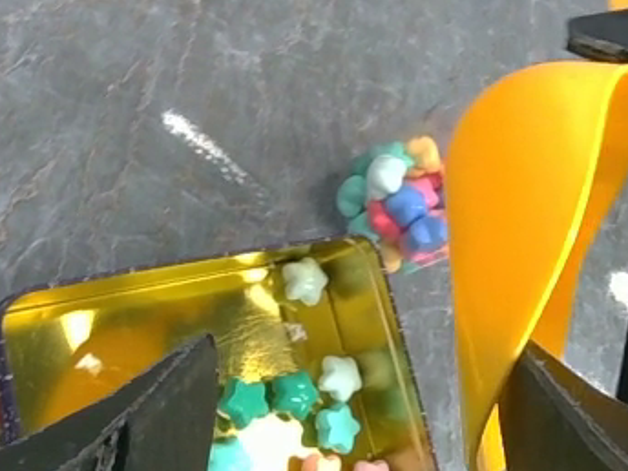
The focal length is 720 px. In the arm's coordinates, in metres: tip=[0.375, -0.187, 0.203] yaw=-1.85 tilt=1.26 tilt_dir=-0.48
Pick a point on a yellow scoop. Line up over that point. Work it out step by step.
Yellow scoop: pixel (544, 148)
Going straight down, the gripper lands at: (121, 429)
Gap right in the image ≈ 0.039 m
Gap up in the image ≈ 0.049 m
Image right, in the arm's axes = (cos(yaw), sin(yaw)) = (cos(-1.85), sin(-1.85)) = (-0.276, -0.961)
Image up, in the arm's axes = (-sin(yaw), cos(yaw)) = (0.961, -0.276)
Move = gap right × image right + gap up × image up = 0.039 × (-0.276, -0.961) + 0.049 × (0.961, -0.276) = (0.036, -0.051) m
New position = tip + move = (0.375, -0.187) + (0.036, -0.051) = (0.411, -0.238) m
Distance to move = √(0.036² + (-0.051)²) = 0.062 m
Lined up to begin with (within 0.02 m)? 0.062 ≥ 0.02, so no
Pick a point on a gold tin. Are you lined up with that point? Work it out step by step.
Gold tin: pixel (62, 345)
Going straight down, the gripper lands at: (121, 429)
Gap right in the image ≈ -0.029 m
Gap up in the image ≈ 0.032 m
Image right, in the arm's axes = (cos(yaw), sin(yaw)) = (cos(-1.85), sin(-1.85)) = (-0.276, -0.961)
Image up, in the arm's axes = (-sin(yaw), cos(yaw)) = (0.961, -0.276)
Move = gap right × image right + gap up × image up = -0.029 × (-0.276, -0.961) + 0.032 × (0.961, -0.276) = (0.039, 0.019) m
New position = tip + move = (0.375, -0.187) + (0.039, 0.019) = (0.414, -0.168) m
Distance to move = √(0.039² + 0.019²) = 0.043 m
Lined up (within 0.02 m)? 0.043 ≥ 0.02, so no
